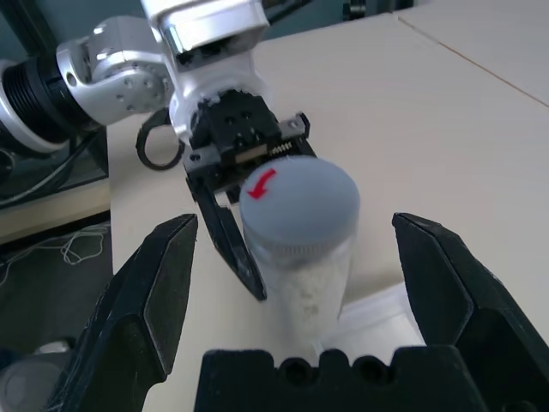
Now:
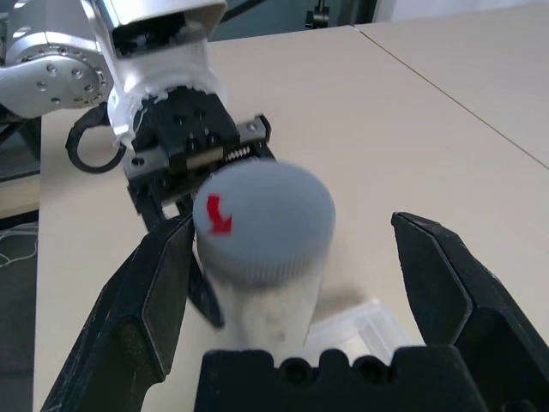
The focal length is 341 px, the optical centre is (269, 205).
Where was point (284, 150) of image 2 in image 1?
[324, 142]
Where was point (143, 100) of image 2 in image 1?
[199, 104]
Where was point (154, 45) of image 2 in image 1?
[208, 55]
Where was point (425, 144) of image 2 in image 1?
[468, 127]
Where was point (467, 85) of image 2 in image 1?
[516, 62]
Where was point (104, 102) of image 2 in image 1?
[166, 106]
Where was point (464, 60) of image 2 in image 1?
[513, 36]
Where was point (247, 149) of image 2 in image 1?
[289, 144]
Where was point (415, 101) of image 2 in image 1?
[457, 84]
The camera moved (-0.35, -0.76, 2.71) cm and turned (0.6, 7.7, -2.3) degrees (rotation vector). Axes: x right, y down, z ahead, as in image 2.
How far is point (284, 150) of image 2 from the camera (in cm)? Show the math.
In image 1: (324, 142)
Lens distortion: small
Corrected for the turn = (324, 142) rotated by (-0.6, -7.7, 2.3) degrees = (280, 148)
Shift in x = 280 − 284 = -4 px, too small to triangulate
Depth ≈ 43.3 cm
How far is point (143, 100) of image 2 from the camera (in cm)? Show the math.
In image 1: (199, 104)
Lens distortion: small
Corrected for the turn = (199, 104) rotated by (-0.6, -7.7, 2.3) degrees = (154, 100)
Shift in x = 154 − 143 = 11 px
Pixels from centre = 154 − 269 = -115 px
Depth = (focal length × move right − pixels from centre × move ahead) ÷ shift = (341 × (-0.35) − (-115) × 2.71) ÷ 11 = (-119.35 − (-311.65)) ÷ 11 = 192.3 ÷ 11 = 17.5 cm
